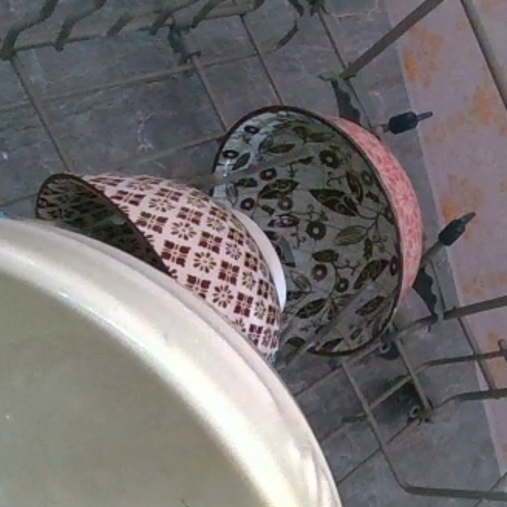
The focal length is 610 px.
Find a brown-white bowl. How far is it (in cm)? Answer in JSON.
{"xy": [183, 241], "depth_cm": 19.8}
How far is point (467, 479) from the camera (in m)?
0.437
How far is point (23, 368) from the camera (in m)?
0.113
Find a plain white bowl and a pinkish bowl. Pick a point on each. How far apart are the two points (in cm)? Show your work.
Plain white bowl: pixel (23, 455), depth ≈ 12.3 cm
Pinkish bowl: pixel (398, 193), depth ≈ 24.2 cm
Offset across the image ≈ 11.9 cm
Depth offset = 24.2 - 12.3 = 11.9 cm
Total distance = √(offset across the image² + depth offset²) = √(11.9² + 11.9²) = 16.8 cm
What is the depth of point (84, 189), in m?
0.219
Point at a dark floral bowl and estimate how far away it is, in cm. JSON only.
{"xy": [314, 224], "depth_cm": 26.9}
